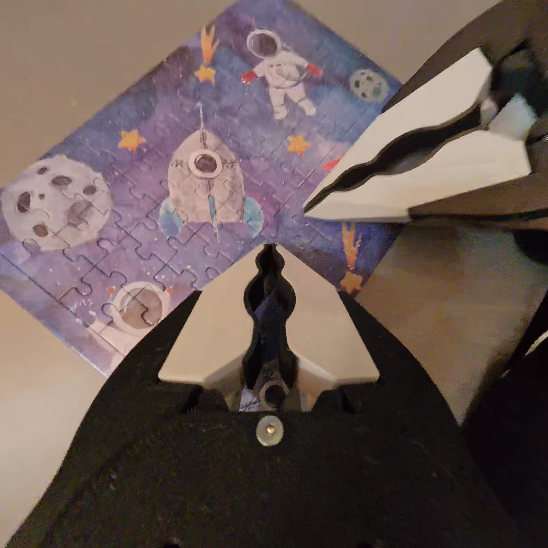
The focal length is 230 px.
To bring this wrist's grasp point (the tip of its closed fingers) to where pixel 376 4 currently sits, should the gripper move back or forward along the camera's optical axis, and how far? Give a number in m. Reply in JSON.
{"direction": "forward", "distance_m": 0.052}

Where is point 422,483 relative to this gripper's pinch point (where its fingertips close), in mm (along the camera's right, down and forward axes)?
(28, 54, -110)

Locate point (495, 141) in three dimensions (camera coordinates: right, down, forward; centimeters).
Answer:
(8.8, -5.3, 9.1)

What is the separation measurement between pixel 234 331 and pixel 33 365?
0.434ft

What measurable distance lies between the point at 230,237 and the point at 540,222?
0.16 m

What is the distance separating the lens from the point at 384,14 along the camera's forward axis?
20.3 cm

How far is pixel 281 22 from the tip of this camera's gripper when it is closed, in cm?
19.7

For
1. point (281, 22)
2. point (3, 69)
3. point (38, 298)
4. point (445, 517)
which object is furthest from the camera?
point (281, 22)

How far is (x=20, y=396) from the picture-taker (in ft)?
0.41

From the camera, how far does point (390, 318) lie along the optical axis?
0.15 m

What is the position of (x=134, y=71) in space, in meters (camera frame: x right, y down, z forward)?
(-0.101, -0.147, 0.167)

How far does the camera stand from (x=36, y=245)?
13.9 centimetres

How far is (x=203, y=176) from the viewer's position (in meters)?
0.16

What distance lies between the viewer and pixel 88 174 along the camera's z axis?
0.491ft

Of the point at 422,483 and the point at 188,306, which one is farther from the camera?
the point at 188,306

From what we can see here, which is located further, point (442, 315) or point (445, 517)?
point (442, 315)

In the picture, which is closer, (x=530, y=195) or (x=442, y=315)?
(x=530, y=195)

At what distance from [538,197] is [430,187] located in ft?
0.11

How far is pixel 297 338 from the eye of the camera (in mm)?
77

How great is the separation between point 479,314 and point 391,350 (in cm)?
14.0

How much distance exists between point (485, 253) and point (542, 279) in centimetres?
4.8

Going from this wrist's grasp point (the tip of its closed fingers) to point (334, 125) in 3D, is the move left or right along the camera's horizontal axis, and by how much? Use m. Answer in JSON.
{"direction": "right", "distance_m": 0.047}

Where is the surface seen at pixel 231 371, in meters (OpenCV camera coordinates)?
(-0.012, 0.028, 0.067)

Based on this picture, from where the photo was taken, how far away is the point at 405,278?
0.16 meters

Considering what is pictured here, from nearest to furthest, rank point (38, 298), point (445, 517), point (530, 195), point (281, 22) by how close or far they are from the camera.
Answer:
point (445, 517)
point (530, 195)
point (38, 298)
point (281, 22)

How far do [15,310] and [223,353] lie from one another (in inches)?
5.70

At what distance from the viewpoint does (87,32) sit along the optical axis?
16.9 centimetres
